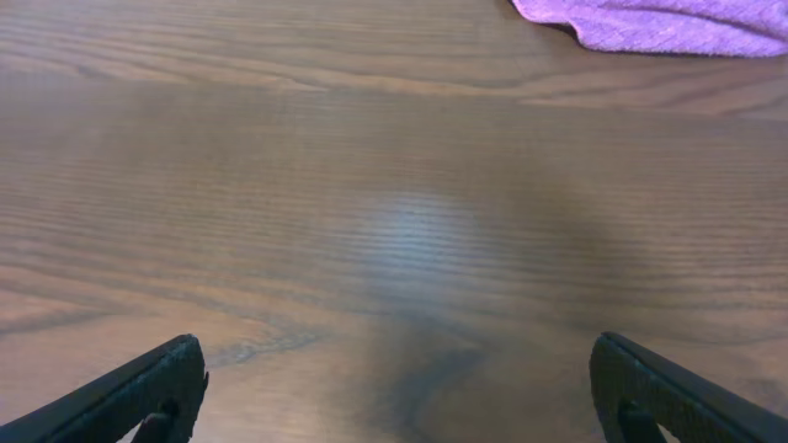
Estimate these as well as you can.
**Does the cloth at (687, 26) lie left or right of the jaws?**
right

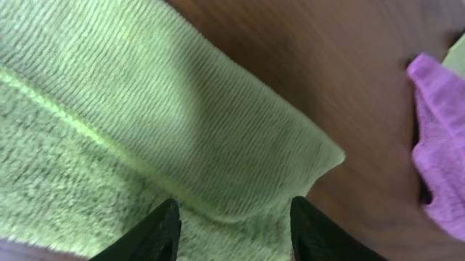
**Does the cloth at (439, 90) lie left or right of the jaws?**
right

